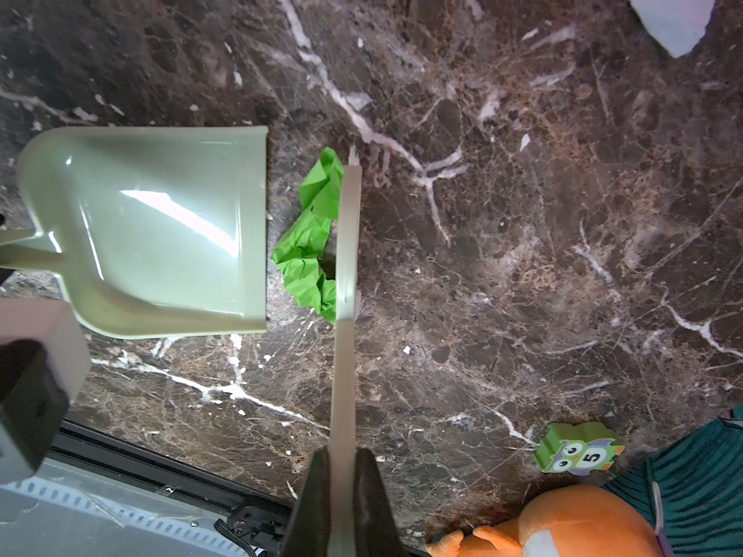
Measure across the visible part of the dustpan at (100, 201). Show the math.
Real size ≈ 11.7 cm
Edges: (100, 127), (100, 332)
Size in pixels = 332 - 127 = 205 px
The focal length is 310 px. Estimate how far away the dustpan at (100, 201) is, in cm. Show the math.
Distance = focal length × real size / size in pixels = 310 × 11.7 / 205 = 17.7 cm
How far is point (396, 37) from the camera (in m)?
0.163
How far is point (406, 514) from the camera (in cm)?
37.4
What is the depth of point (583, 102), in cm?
18.0
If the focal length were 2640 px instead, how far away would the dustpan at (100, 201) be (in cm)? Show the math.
Distance = focal length × real size / size in pixels = 2640 × 11.7 / 205 = 150.7 cm
